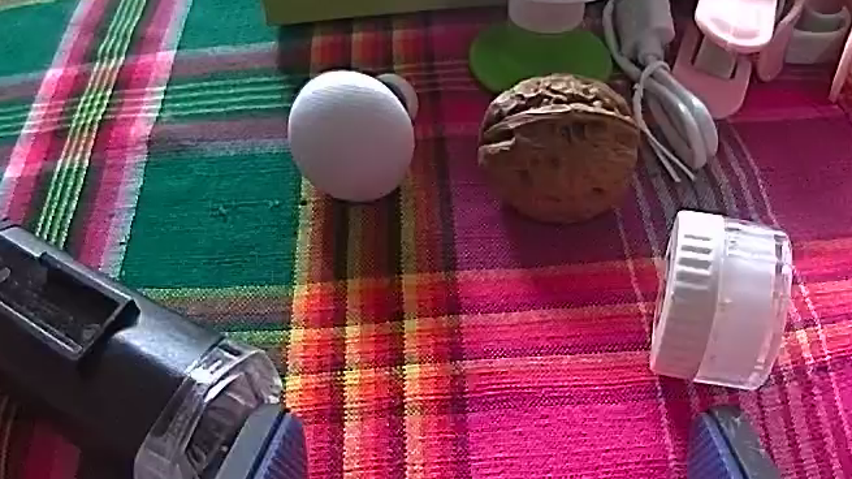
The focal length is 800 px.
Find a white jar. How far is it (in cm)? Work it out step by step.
Pixel: (721, 297)
Endpoints: (709, 386), (738, 220)
Size in pixels = sqrt((738 - 709)**2 + (386 - 220)**2) = 169 px
True size ~ 2.6 cm
Distance = focal length * true size / size in pixels = 800 * 2.6 / 169 = 12.3 cm
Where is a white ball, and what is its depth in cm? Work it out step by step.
Pixel: (351, 132)
Endpoints: (351, 69), (351, 202)
Size in pixels = 202 - 69 = 133 px
True size ~ 2.5 cm
Distance = focal length * true size / size in pixels = 800 * 2.5 / 133 = 15.0 cm
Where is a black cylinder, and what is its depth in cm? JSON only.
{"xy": [98, 350], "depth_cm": 11.2}
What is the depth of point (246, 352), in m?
0.117
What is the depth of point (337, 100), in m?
0.145
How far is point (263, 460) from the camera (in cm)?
9.8
